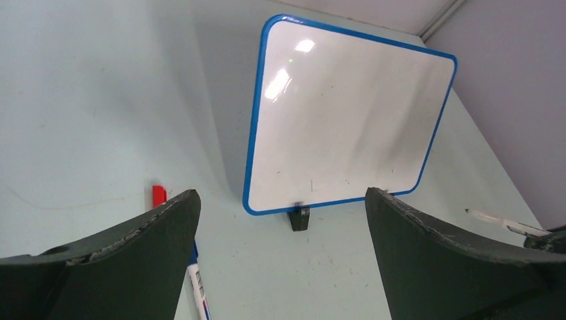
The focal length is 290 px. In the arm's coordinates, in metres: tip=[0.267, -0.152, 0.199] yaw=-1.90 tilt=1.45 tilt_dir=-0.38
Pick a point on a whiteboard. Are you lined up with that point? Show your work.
Whiteboard: at (352, 87)
Going straight down, the gripper lands at: (208, 269)
Error right in the picture: about 0.110 m
Error up in the picture: about 0.181 m
Picture right, in the arm's axes = (cos(yaw), sin(yaw)) = (cos(-1.90), sin(-1.90)) = (-0.323, -0.946)
Picture up, in the arm's axes = (-sin(yaw), cos(yaw)) = (0.946, -0.323)
Move = error right * picture right + error up * picture up = 0.110 * (-0.323, -0.946) + 0.181 * (0.946, -0.323) = (0.136, -0.163) m
Goal = tip + move = (0.267, -0.152) + (0.136, -0.163) = (0.403, -0.315) m
Length of the move = sqrt(0.136^2 + (-0.163)^2) = 0.212 m
Lined up (within 0.02 m)? 0.212 >= 0.02, so no
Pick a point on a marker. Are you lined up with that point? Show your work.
Marker: at (159, 193)
Going straight down, the gripper lands at: (208, 269)
Error right in the picture: about -0.063 m
Error up in the picture: about 0.071 m
Picture right, in the arm's axes = (cos(yaw), sin(yaw)) = (cos(-1.90), sin(-1.90)) = (-0.323, -0.946)
Picture up, in the arm's axes = (-sin(yaw), cos(yaw)) = (0.946, -0.323)
Move = error right * picture right + error up * picture up = -0.063 * (-0.323, -0.946) + 0.071 * (0.946, -0.323) = (0.088, 0.037) m
Goal = tip + move = (0.267, -0.152) + (0.088, 0.037) = (0.355, -0.115) m
Length of the move = sqrt(0.088^2 + 0.037^2) = 0.095 m
Lined up (within 0.02 m)? 0.095 >= 0.02, so no
